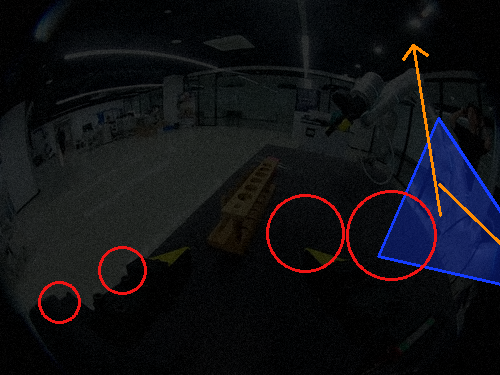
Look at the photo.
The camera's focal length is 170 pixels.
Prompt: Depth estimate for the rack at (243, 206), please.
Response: The rack at (243, 206) sits about 0.25 m away.

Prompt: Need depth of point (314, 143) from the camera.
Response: About 2.57 m from the camera.

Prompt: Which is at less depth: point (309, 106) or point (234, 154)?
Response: Point (234, 154), it seems.

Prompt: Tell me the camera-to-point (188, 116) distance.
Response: Point (188, 116) sits about 5.73 m away.

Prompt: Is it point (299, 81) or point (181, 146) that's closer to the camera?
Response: Closer: point (181, 146)

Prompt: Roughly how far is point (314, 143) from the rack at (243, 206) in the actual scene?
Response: My estimate is 2.68 m.

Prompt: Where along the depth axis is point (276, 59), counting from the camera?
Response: It's 4.05 m away.

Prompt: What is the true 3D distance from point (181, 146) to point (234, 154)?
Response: I'd say 1.63 m.

